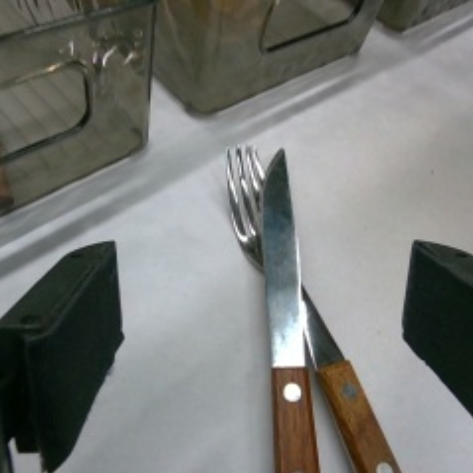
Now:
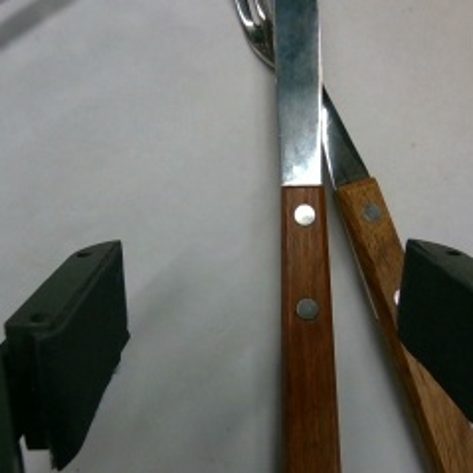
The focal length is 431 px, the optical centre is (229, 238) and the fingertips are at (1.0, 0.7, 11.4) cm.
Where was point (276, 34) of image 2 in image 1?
[264, 246]
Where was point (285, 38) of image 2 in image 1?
[272, 249]
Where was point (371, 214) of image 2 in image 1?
[348, 392]
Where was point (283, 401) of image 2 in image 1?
out of view
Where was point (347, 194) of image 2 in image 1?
[327, 375]
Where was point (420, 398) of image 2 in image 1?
out of view
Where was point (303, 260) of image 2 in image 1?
[293, 434]
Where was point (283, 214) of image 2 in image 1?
[274, 392]
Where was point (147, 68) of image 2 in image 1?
[162, 268]
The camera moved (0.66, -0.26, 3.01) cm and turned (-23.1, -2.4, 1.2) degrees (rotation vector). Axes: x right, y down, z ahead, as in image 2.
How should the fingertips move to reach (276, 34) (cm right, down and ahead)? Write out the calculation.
In image 1: (264, 246)
Lens distortion: small
With the camera's turn undone = (264, 246) rotated by (23.1, 2.4, -1.2) degrees = (284, 62)
Disparity in y = 62 − 34 = 28 px
Pixels from centre = 62 − 238 = -176 px
Depth = (focal length × move down − pixels from centre × move ahead) ÷ disparity = (431 × (-0.26) − (-176) × 3.01) ÷ 28 = (-112.06 − (-529.76)) ÷ 28 = 417.7 ÷ 28 = 14.9 cm
Right of the camera = (x − centre x) × depth ÷ focal length = (276 − 229) × 14.9 ÷ 431 = 1.6 cm
Down from the camera = (y − centre y) × depth ÷ focal length = (34 − 238) × 14.9 ÷ 431 = -7.1 cm
Offset = (right, down, depth) − fingertips = (1.6, -7.1, 14.9) − (1.0, 0.7, 11.4) = (0.6, -7.8, 3.5) cm
Between the fingers? no
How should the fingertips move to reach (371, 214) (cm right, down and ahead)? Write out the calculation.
In image 1: (348, 392)
Lens distortion: small
With the camera's turn undone = (348, 392) rotated by (23.1, 2.4, -1.2) degrees = (362, 210)
Disparity in x = 362 − 371 = -9 px, too small to triangulate
Depth by eye ≈ 13.1 cm
Right of the camera = (x − centre x) × depth ÷ focal length = (371 − 229) × 13.1 ÷ 431 = 4.3 cm
Down from the camera = (y − centre y) × depth ÷ focal length = (214 − 238) × 13.1 ÷ 431 = -0.7 cm
Offset = (right, down, depth) − fingertips = (4.3, -0.7, 13.1) − (1.0, 0.7, 11.4) = (3.3, -1.4, 1.7) cm
Between the fingers? no
